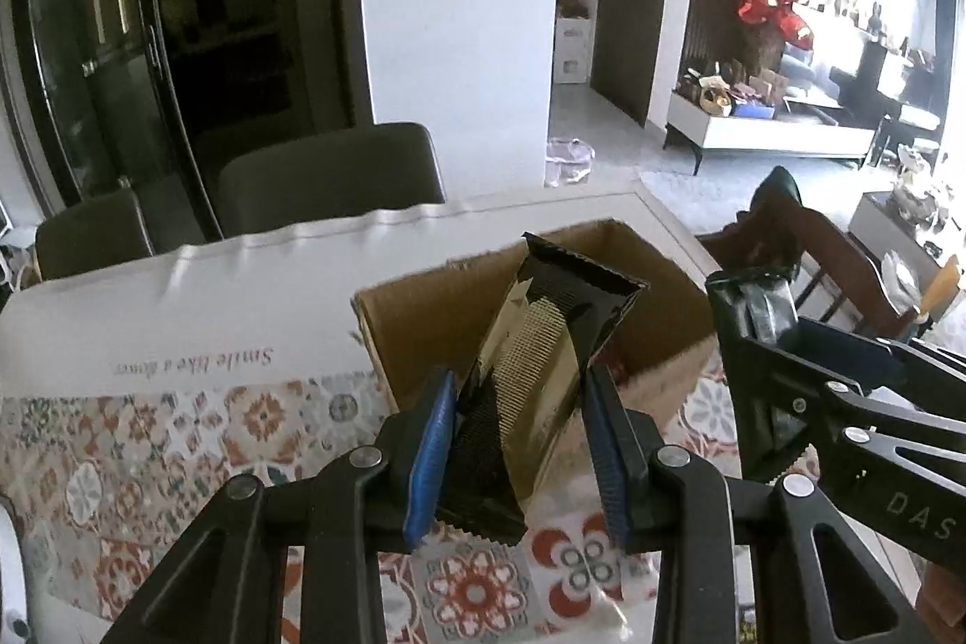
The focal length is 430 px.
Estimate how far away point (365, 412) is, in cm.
37.8
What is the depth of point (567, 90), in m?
3.286
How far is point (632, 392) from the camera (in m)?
0.244
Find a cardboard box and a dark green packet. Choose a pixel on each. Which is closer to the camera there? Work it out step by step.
Cardboard box: at (424, 319), depth ≈ 32.7 cm
Dark green packet: at (563, 306), depth ≈ 11.9 cm
Comparison: 11.9 < 32.7
Closer: dark green packet
